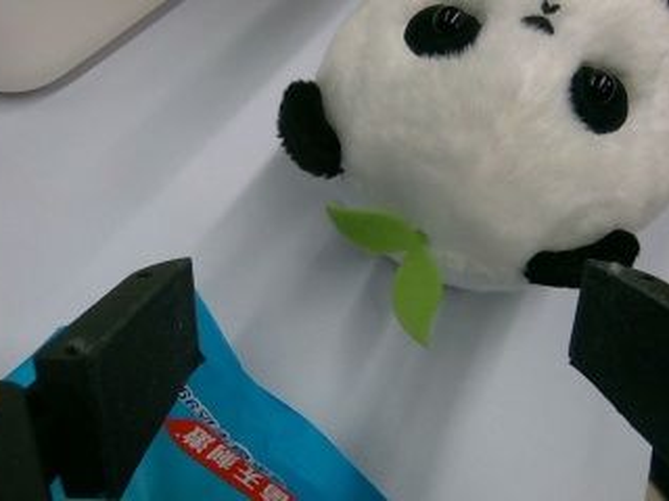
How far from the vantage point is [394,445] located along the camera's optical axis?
17.3 cm

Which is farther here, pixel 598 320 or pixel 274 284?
pixel 274 284

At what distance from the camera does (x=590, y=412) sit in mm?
184

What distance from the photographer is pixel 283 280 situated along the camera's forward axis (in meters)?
0.202

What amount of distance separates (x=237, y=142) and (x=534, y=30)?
0.507ft

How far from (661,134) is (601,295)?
0.282ft

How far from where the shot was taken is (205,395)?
137 millimetres

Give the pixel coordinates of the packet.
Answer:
(247, 460)

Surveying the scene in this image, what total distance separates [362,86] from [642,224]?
0.106 m

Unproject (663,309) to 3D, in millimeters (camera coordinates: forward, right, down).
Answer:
(73, 54, 10)

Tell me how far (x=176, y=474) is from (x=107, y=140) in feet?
0.588

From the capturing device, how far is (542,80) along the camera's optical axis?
124 millimetres

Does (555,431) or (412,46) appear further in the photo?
(555,431)

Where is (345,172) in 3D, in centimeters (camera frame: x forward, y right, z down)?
(15.8, 0.4, -2.7)

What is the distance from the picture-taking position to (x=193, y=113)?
0.245 m

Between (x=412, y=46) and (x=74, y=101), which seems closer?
(x=412, y=46)

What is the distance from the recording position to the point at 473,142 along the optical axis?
13.1 cm

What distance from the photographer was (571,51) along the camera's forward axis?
0.127 m
